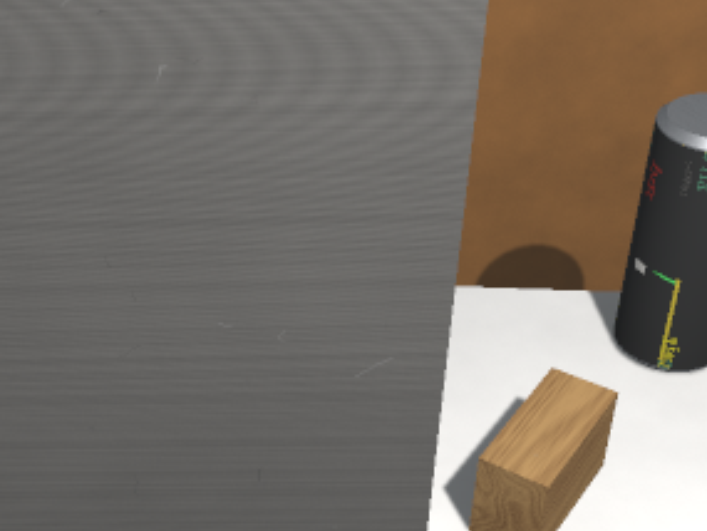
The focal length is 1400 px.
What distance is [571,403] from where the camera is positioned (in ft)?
2.14

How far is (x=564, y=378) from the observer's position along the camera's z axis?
2.187 feet

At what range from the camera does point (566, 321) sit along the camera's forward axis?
0.78 meters

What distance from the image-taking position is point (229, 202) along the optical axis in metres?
0.25

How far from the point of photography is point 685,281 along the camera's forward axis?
0.71m

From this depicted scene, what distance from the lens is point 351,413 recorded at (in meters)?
0.28

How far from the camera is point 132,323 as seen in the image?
26.7cm

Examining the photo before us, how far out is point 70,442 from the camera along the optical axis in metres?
0.28
